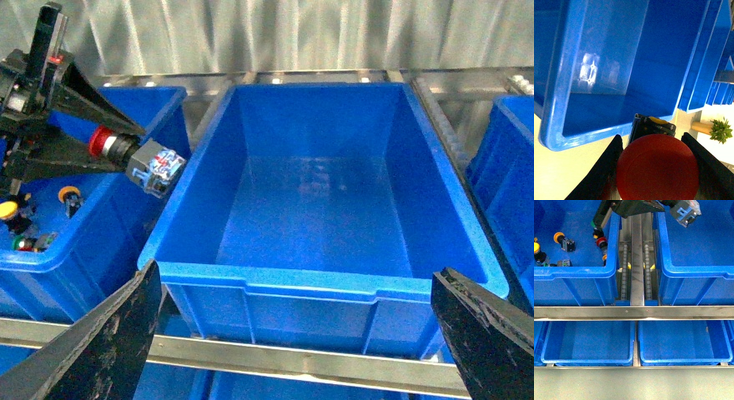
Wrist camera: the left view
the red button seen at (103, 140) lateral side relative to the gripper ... left
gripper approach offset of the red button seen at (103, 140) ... 19.1 centimeters
